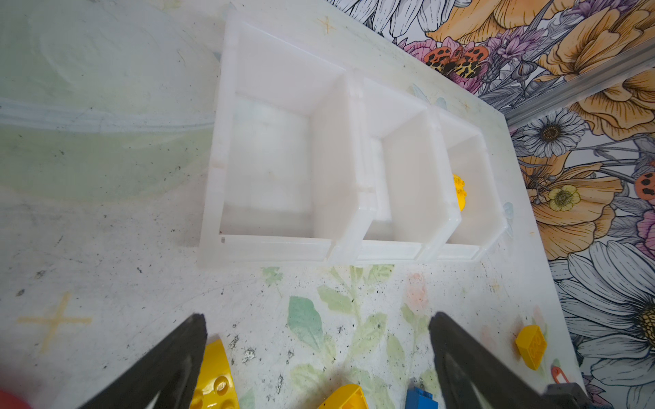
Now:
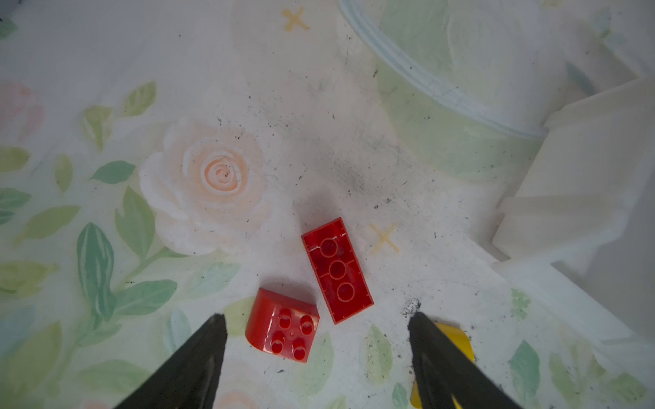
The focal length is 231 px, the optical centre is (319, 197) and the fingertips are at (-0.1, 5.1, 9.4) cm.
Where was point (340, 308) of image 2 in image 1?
out of view
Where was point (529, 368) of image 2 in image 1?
[307, 315]
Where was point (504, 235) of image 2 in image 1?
[210, 224]
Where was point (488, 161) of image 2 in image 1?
[172, 164]
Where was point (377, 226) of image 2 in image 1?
[35, 313]
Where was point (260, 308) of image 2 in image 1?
out of view
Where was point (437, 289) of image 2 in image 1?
[172, 322]
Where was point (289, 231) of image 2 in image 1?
out of view
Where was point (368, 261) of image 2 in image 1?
[41, 366]
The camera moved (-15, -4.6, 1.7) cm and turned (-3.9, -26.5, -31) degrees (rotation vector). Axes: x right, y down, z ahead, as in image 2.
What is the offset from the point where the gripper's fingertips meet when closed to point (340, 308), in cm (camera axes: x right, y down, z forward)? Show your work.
Same point in image 1: out of view, so can't triangulate
Depth by eye ≈ 16.4 cm
Right of the camera ≈ 1.5 cm
Down from the camera ≈ 7.5 cm
Offset = (right, down, depth) - fingertips = (1.5, 7.5, 16.4) - (-0.1, 5.1, 9.4) = (1.6, 2.4, 7.0) cm
If I closed now, would that point be between the fingertips? no
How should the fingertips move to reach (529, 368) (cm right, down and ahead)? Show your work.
Same point in image 1: (307, 315)
Lens distortion: small
Without the rotation = (307, 315) rotated by (3.9, 26.5, 31) degrees = (355, 304)
Shift in x = 355 - 529 = -174 px
Pixels from centre = 355 - 319 = 36 px
Depth = (focal length * move right - pixels from centre * move ahead) / shift = (231 * (-15) - 36 * 1.7) / (-174) = (-3465 - 61.2) / (-174) = -3526.2 / (-174) = 20.3 cm
Right of the camera ≈ 18.5 cm
Down from the camera ≈ 14.2 cm
Offset = (right, down, depth) - fingertips = (18.5, 14.2, 20.3) - (-0.1, 5.1, 9.4) = (18.6, 9.1, 10.9) cm
If I closed now, would that point be between the fingertips? no
